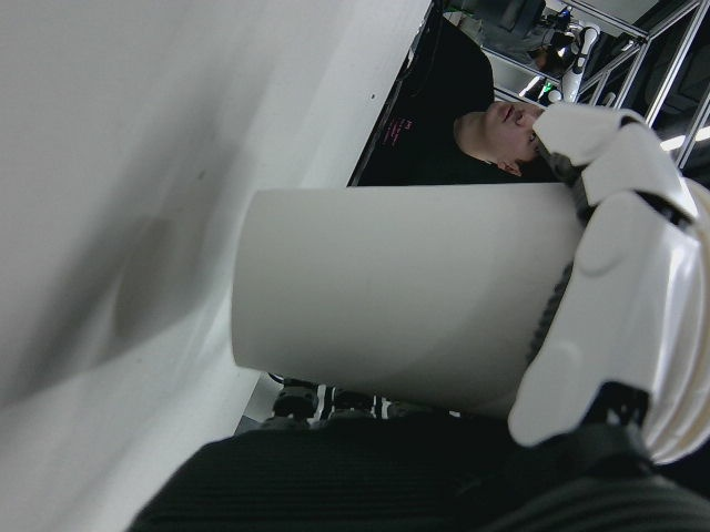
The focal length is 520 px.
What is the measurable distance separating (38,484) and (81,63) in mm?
114

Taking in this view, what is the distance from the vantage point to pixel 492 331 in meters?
0.111

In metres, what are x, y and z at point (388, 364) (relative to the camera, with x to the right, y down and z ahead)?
(0.008, 0.022, 0.120)

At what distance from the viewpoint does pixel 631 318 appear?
7.6 cm

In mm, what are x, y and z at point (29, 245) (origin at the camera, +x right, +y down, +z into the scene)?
(-58, -4, 91)

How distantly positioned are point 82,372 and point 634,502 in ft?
0.418

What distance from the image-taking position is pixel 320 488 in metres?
0.082

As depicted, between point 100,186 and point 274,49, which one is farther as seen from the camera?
point 274,49

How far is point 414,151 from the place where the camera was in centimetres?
134.0

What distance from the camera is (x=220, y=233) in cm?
19.5

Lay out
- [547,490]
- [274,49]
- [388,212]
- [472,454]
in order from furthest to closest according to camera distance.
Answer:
1. [274,49]
2. [388,212]
3. [472,454]
4. [547,490]

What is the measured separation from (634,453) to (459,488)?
1.07 inches

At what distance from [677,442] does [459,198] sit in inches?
2.64

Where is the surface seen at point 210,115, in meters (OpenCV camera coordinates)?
(-0.040, -0.042, 0.140)

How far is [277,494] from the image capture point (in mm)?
81

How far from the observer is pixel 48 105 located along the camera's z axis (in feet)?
0.265

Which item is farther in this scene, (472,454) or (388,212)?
(388,212)

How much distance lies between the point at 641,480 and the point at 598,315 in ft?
0.081

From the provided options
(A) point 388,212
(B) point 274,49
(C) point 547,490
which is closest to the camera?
(C) point 547,490

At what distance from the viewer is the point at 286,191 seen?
0.454 feet

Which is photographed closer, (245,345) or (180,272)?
(245,345)

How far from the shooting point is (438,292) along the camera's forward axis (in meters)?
0.113
